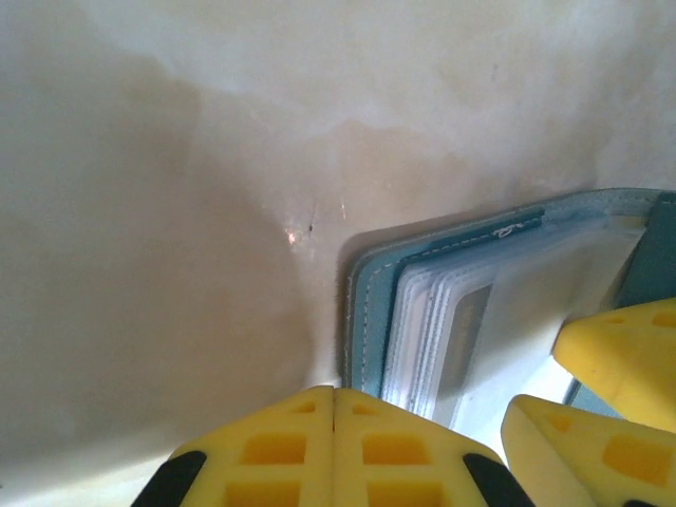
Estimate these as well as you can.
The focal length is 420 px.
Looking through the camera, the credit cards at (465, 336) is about 0.11 metres away.
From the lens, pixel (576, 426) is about 0.09 metres away.
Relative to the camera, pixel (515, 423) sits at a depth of 0.10 metres.
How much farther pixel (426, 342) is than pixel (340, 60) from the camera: 0.04 metres.
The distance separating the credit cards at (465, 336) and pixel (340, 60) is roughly 0.07 metres.
